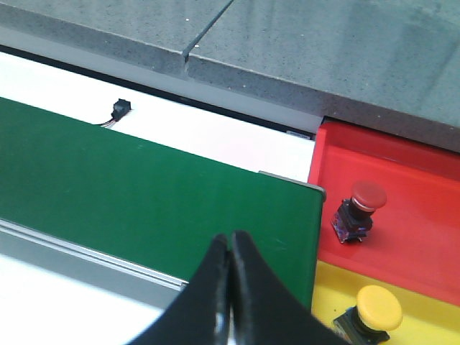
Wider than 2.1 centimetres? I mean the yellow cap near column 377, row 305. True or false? true
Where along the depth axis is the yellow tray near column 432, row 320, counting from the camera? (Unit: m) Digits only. 0.369
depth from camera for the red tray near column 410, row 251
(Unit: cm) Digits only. 43.3
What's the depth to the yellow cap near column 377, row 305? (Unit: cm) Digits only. 29.8
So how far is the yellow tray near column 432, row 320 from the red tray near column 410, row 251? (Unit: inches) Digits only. 3.4
